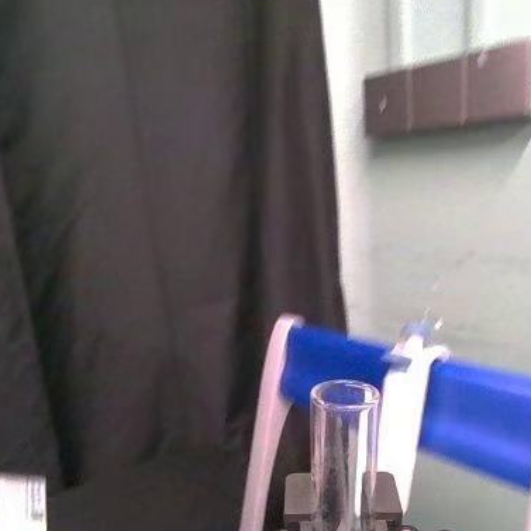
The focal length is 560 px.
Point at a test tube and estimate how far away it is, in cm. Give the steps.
Position in the image: (347, 421)
Opposite edges: (313, 492), (373, 492)
Size in pixels = 373 − 313 = 60 px
Real size ≈ 1.6 cm
Distance = focal length × real size / size in pixels = 560 × 1.6 / 60 = 14.9 cm
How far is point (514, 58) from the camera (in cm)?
65.5
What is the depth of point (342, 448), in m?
0.139
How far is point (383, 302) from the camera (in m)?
0.920
